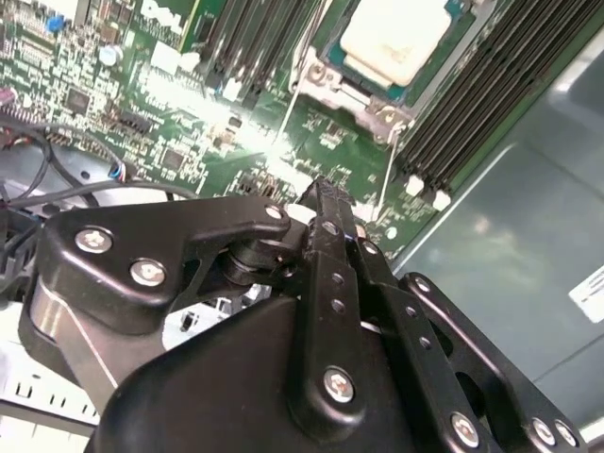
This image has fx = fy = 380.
the surface at column 504, row 413 z-depth - 85 mm
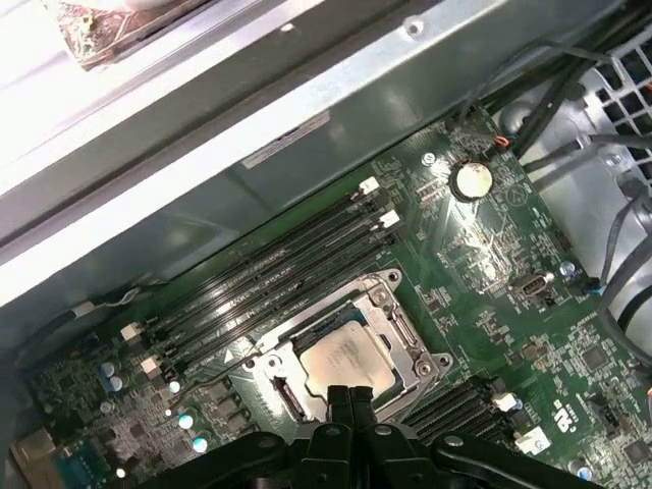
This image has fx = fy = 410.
the round coin battery @ column 473, row 179 z-depth - 224 mm
